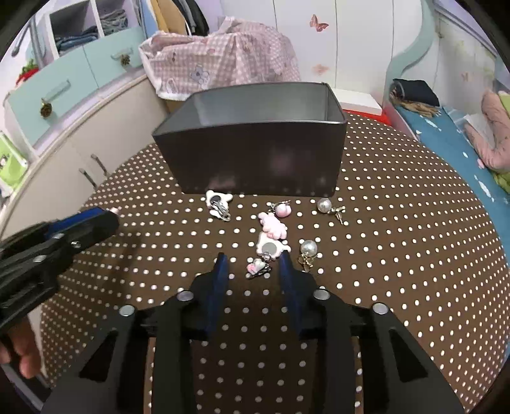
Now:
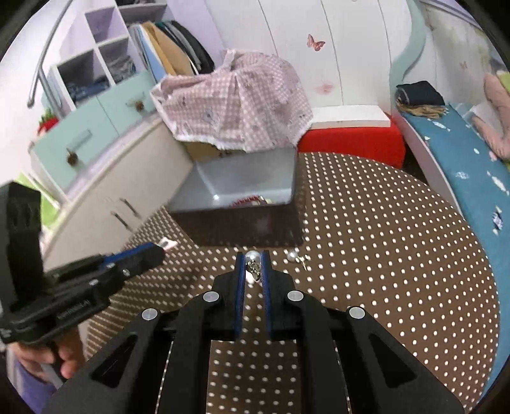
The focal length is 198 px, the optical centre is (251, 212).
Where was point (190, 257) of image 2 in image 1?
[172, 206]
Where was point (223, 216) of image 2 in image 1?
[237, 139]
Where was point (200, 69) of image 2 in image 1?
[193, 31]
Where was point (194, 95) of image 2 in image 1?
[186, 52]
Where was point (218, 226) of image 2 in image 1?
[223, 157]
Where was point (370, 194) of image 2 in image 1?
[393, 156]
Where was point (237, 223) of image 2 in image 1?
[254, 152]
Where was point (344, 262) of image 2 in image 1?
[381, 221]
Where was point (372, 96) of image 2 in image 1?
[365, 86]
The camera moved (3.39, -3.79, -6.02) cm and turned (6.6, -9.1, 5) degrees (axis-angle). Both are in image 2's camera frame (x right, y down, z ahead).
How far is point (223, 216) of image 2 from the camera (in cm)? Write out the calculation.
Match in image 1: (237, 139)
Lens distortion: small
With the camera's turn undone = (237, 139) rotated by (-6.6, 9.1, -5) degrees = (263, 164)
Shift in y = 164 - 216 = -52 px
Pixels from centre = 164 - 212 = -48 px
Depth = (focal length × move down - pixels from centre × move ahead) / shift = (198 × (-3.79) - (-48) × (-6.02)) / (-52) = (-750.42 - 288.96) / (-52) = -1039.38 / (-52) = 20.0 cm
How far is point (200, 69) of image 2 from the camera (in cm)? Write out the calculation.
Match in image 1: (193, 31)
Lens distortion: too large to triangulate
Estimated depth ≈ 102.3 cm
